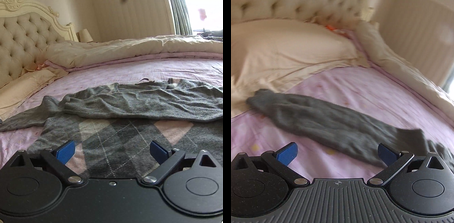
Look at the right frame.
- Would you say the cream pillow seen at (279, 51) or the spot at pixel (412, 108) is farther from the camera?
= spot at pixel (412, 108)
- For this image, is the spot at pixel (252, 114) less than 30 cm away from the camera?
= Yep
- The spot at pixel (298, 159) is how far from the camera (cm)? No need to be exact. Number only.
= 15
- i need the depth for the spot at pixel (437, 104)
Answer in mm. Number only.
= 615
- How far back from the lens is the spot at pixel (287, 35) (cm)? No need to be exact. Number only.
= 28
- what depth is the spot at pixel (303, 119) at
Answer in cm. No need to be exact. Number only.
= 20
